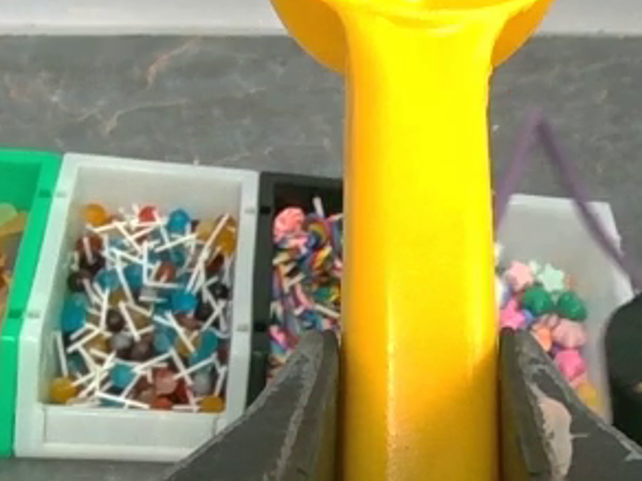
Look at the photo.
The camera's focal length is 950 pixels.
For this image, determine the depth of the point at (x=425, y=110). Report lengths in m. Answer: 0.148 m
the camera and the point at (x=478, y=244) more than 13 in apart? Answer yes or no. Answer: no
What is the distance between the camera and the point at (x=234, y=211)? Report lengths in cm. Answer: 62.7 cm
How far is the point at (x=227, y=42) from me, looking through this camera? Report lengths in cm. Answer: 82.7 cm
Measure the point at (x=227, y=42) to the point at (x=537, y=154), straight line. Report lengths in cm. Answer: 28.1 cm
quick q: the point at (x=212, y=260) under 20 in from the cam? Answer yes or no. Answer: no
